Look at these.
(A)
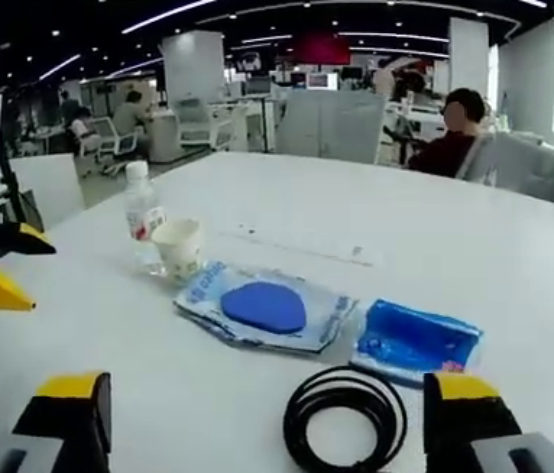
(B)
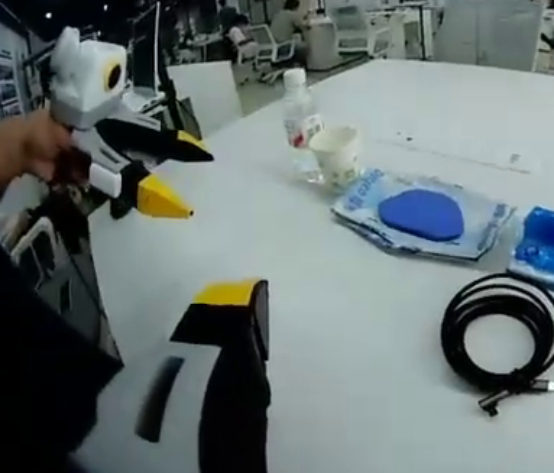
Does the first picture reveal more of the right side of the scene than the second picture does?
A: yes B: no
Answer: A
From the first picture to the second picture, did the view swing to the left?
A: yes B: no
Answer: A
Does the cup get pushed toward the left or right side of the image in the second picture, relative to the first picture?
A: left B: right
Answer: B
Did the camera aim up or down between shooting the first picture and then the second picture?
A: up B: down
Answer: B
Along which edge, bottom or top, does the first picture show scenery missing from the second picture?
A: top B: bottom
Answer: A
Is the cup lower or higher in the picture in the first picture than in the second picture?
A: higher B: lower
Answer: B
